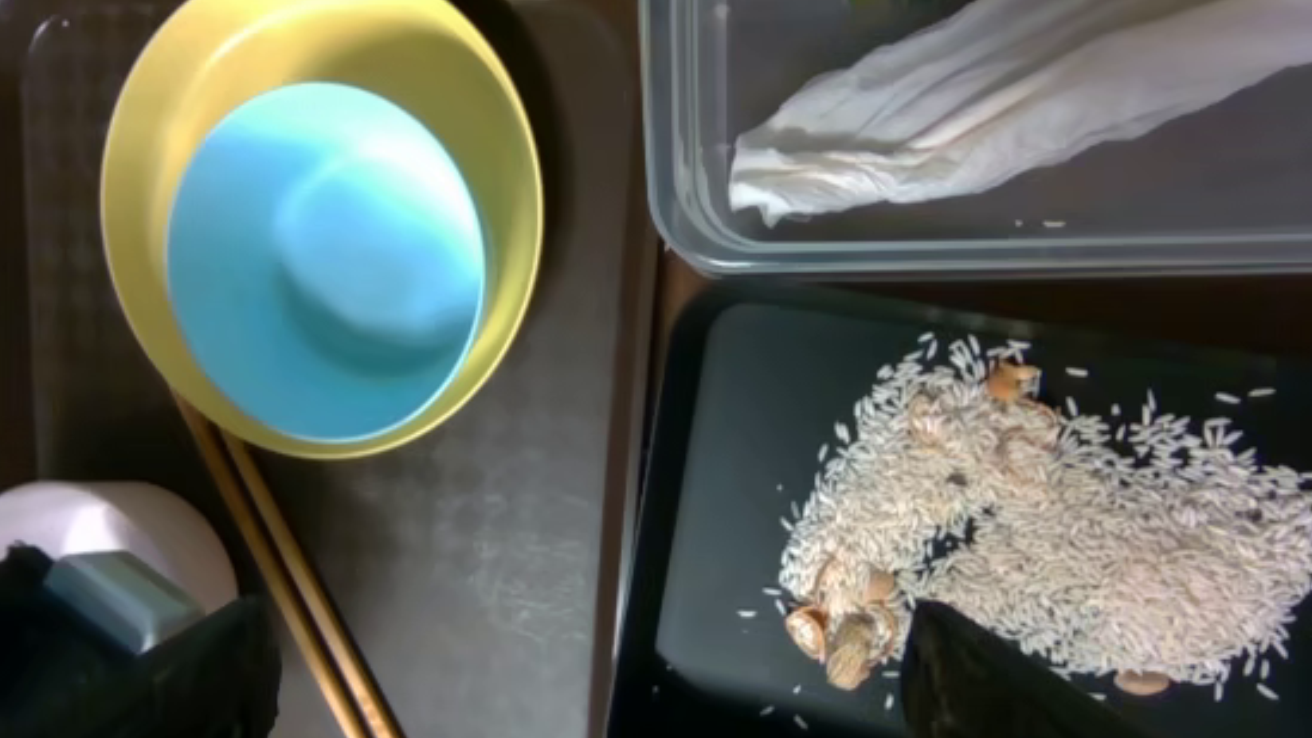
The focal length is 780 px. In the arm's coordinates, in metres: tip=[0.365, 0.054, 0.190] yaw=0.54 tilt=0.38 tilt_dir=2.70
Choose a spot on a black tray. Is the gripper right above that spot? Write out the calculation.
Black tray: pixel (782, 349)
Going straight down, the gripper lands at: (701, 418)
Gap right in the picture ≈ 0.028 m
Gap up in the picture ≈ 0.025 m
Picture right, in the arm's axes = (cos(yaw), sin(yaw)) = (cos(0.54), sin(0.54)) = (0.858, 0.514)
Picture up, in the arm's axes = (-sin(yaw), cos(yaw)) = (-0.514, 0.858)
Move = gap right * picture right + gap up * picture up = 0.028 * (0.858, 0.514) + 0.025 * (-0.514, 0.858) = (0.011, 0.036) m
New position = tip + move = (0.365, 0.054) + (0.011, 0.036) = (0.376, 0.090) m
Distance to move = sqrt(0.011^2 + 0.036^2) = 0.038 m
Lined up (within 0.02 m)? 0.038 >= 0.02, so no
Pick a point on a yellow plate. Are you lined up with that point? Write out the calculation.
Yellow plate: pixel (304, 17)
Going straight down, the gripper lands at: (701, 418)
Gap right in the picture ≈ -0.150 m
Gap up in the picture ≈ 0.149 m
Picture right, in the arm's axes = (cos(yaw), sin(yaw)) = (cos(0.54), sin(0.54)) = (0.858, 0.514)
Picture up, in the arm's axes = (-sin(yaw), cos(yaw)) = (-0.514, 0.858)
Move = gap right * picture right + gap up * picture up = -0.150 * (0.858, 0.514) + 0.149 * (-0.514, 0.858) = (-0.205, 0.051) m
New position = tip + move = (0.365, 0.054) + (-0.205, 0.051) = (0.160, 0.105) m
Distance to move = sqrt((-0.205)^2 + 0.051^2) = 0.211 m
Lined up (within 0.02 m)? 0.211 >= 0.02, so no
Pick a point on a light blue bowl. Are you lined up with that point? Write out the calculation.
Light blue bowl: pixel (326, 230)
Going straight down, the gripper lands at: (701, 418)
Gap right in the picture ≈ -0.148 m
Gap up in the picture ≈ 0.070 m
Picture right, in the arm's axes = (cos(yaw), sin(yaw)) = (cos(0.54), sin(0.54)) = (0.858, 0.514)
Picture up, in the arm's axes = (-sin(yaw), cos(yaw)) = (-0.514, 0.858)
Move = gap right * picture right + gap up * picture up = -0.148 * (0.858, 0.514) + 0.070 * (-0.514, 0.858) = (-0.163, -0.016) m
New position = tip + move = (0.365, 0.054) + (-0.163, -0.016) = (0.202, 0.038) m
Distance to move = sqrt((-0.163)^2 + (-0.016)^2) = 0.164 m
Lined up (within 0.02 m)? 0.164 >= 0.02, so no
